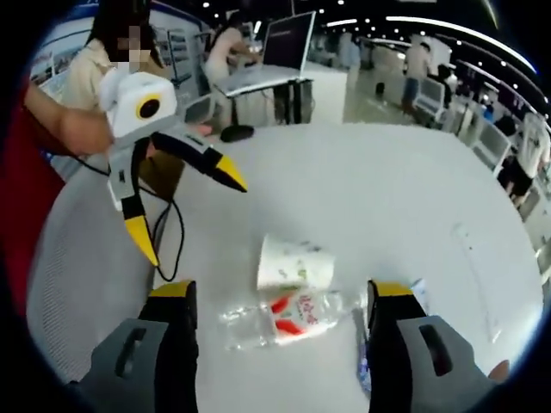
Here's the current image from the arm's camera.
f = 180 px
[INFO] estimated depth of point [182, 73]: 246.6 centimetres
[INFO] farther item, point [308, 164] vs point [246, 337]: Point [308, 164]
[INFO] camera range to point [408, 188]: 33.1 centimetres
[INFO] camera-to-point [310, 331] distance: 14.3 centimetres
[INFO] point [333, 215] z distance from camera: 29.6 centimetres
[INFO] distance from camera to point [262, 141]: 47.1 centimetres
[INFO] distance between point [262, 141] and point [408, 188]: 38.3 centimetres
